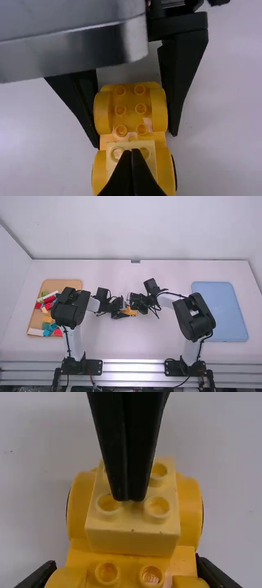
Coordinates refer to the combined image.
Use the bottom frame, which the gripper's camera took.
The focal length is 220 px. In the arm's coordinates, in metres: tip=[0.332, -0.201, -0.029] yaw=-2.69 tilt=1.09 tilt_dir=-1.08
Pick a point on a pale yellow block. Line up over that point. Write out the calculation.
Pale yellow block: pixel (132, 541)
Going straight down, the gripper lands at: (125, 570)
Offset right in the image ≈ 0.004 m
Offset up in the image ≈ 0.002 m
Image right, in the arm's axes = (cos(yaw), sin(yaw)) = (cos(-2.69), sin(-2.69)) = (-0.900, -0.436)
Image up, in the arm's axes = (-sin(yaw), cos(yaw)) = (0.436, -0.900)
Move = offset right * image right + offset up * image up = 0.004 * (-0.900, -0.436) + 0.002 * (0.436, -0.900) = (-0.003, -0.004) m
Target = tip + move = (0.332, -0.201) + (-0.003, -0.004) = (0.329, -0.205) m
Distance to move = sqrt((-0.003)^2 + (-0.004)^2) = 0.005 m
Already lined up (within 0.02 m)? 0.005 < 0.02, so yes
